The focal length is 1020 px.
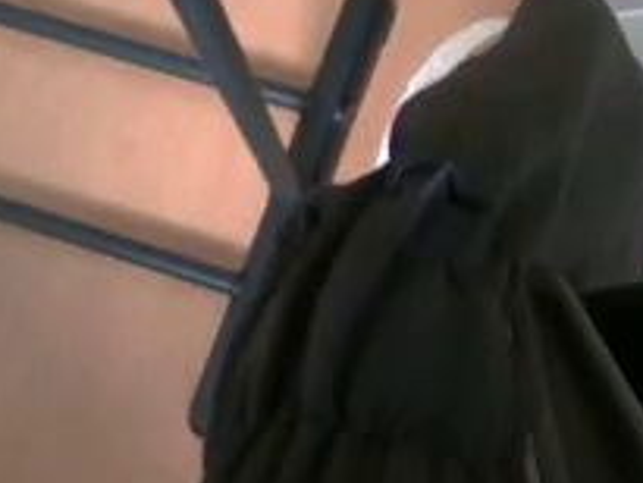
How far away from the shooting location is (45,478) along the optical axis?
82.5 centimetres

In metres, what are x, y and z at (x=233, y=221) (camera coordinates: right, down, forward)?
(-0.071, -0.016, 0.868)

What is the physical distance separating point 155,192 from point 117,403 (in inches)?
7.12

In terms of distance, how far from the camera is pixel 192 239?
866 millimetres

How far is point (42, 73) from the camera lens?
3.049 feet

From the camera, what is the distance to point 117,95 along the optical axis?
915 mm

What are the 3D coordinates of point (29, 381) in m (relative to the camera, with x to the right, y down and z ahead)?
(-0.238, 0.116, 0.851)

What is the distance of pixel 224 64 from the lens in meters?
0.577

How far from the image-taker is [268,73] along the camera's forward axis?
903 millimetres

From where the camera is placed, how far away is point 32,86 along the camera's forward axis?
3.039 feet

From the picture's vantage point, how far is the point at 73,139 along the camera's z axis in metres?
0.907

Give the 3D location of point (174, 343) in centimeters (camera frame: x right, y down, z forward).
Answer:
(-11.9, 8.5, 84.5)

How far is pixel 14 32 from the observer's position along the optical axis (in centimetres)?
94.4
